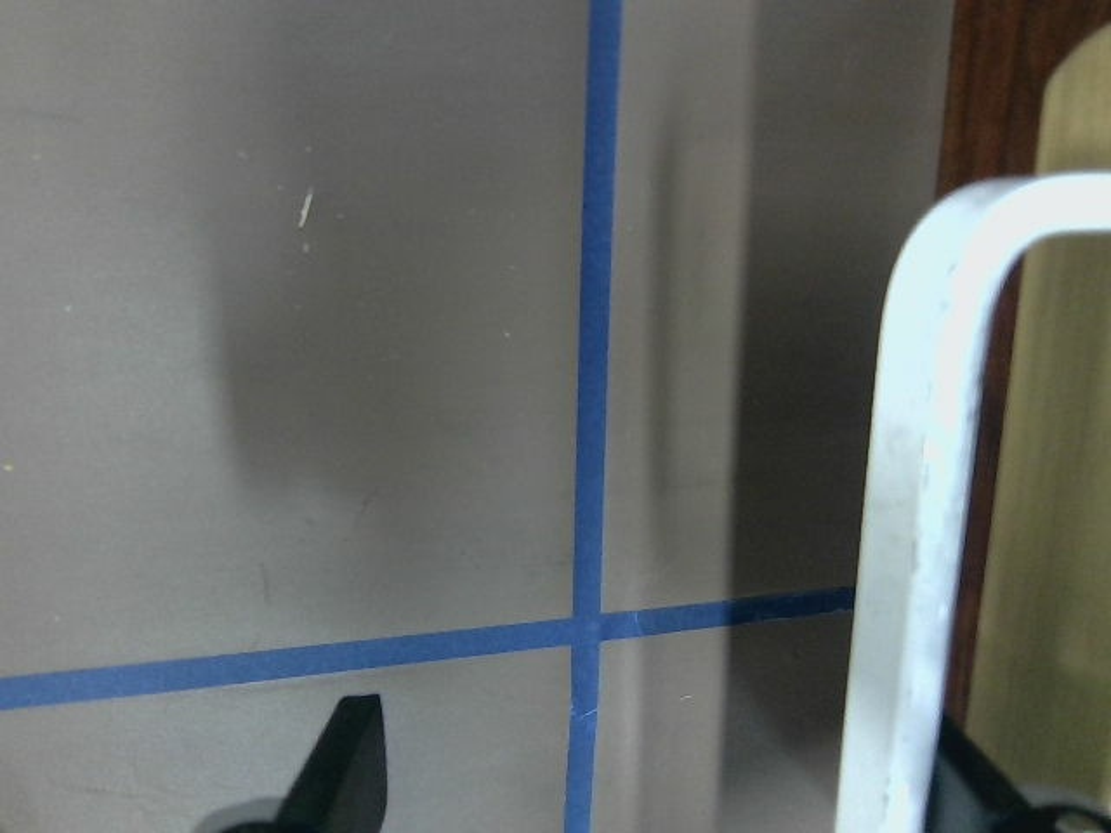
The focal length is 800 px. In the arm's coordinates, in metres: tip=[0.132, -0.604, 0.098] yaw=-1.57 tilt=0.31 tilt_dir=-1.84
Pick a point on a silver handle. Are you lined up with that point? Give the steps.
Silver handle: at (919, 486)
Going straight down, the gripper lands at: (504, 541)
Gap right in the picture ≈ 0.046 m
Gap up in the picture ≈ 0.048 m
Picture right, in the arm's axes = (cos(yaw), sin(yaw)) = (cos(-1.57), sin(-1.57)) = (0.001, -1.000)
Picture up, in the arm's axes = (-sin(yaw), cos(yaw)) = (1.000, 0.001)
Move = gap right × picture right + gap up × picture up = 0.046 × (0.001, -1.000) + 0.048 × (1.000, 0.001) = (0.048, -0.046) m
Goal = tip + move = (0.132, -0.604) + (0.048, -0.046) = (0.180, -0.650) m
Length of the move = √(0.048² + (-0.046)²) = 0.066 m
Lined up (within 0.02 m)? 0.066 ≥ 0.02, so no
